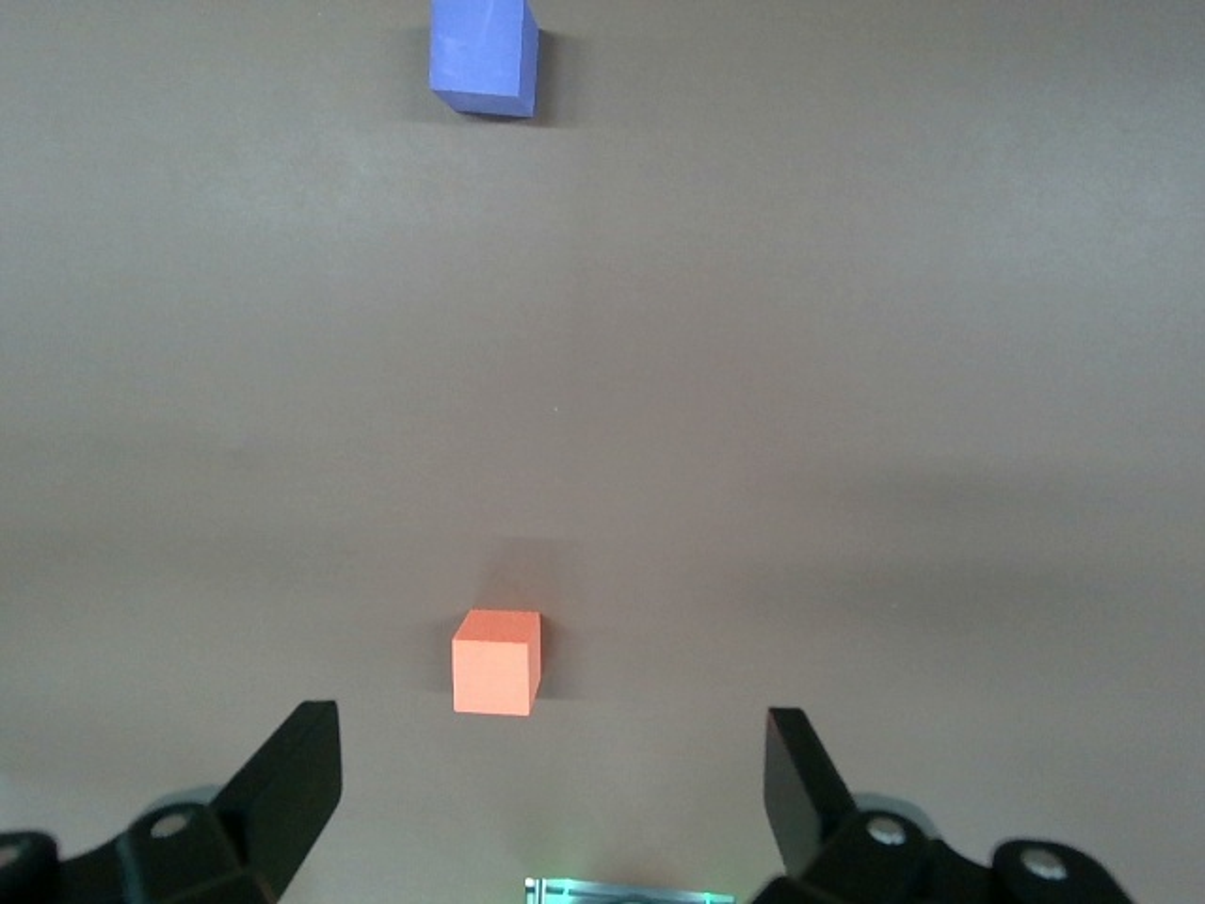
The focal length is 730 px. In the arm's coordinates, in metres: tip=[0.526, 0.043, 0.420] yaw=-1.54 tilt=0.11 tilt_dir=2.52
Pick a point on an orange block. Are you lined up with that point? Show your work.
Orange block: at (496, 645)
Spot straight below the gripper: (623, 422)
Error right in the picture: about -0.099 m
Error up in the picture: about -0.167 m
Picture right, in the arm's axes = (cos(yaw), sin(yaw)) = (cos(-1.54), sin(-1.54)) = (0.031, -1.000)
Picture up, in the arm's axes = (-sin(yaw), cos(yaw)) = (1.000, 0.031)
Move = error right * picture right + error up * picture up = -0.099 * (0.031, -1.000) + (-0.167) * (1.000, 0.031) = (-0.170, 0.094) m
New position = tip + move = (0.526, 0.043) + (-0.170, 0.094) = (0.356, 0.137) m
Distance to move = sqrt((-0.170)^2 + 0.094^2) = 0.194 m
Lined up (within 0.02 m)? 0.194 >= 0.02, so no
